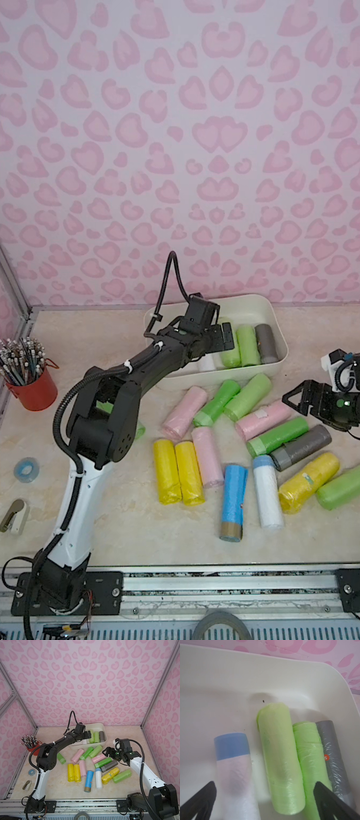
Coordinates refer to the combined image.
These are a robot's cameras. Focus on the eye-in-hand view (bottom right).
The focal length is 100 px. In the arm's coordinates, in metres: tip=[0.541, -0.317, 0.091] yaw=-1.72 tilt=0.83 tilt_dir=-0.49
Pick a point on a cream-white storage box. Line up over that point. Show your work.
Cream-white storage box: at (233, 671)
Going straight down, the gripper lands at: (254, 780)
Gap right in the picture ~ -0.040 m
Gap up in the picture ~ 0.136 m
Picture right, in the arm's axes = (cos(yaw), sin(yaw)) = (cos(-1.72), sin(-1.72)) = (-0.149, -0.989)
Picture up, in the arm's axes = (-sin(yaw), cos(yaw)) = (0.989, -0.149)
Move = gap right * picture right + gap up * picture up = -0.040 * (-0.149, -0.989) + 0.136 * (0.989, -0.149) = (0.140, 0.019) m
Goal = tip + move = (0.541, -0.317) + (0.140, 0.019) = (0.681, -0.298) m
Length of the move = sqrt(0.140**2 + 0.019**2) = 0.141 m
Lined up before the move (within 0.02 m)? 0.141 >= 0.02, so no
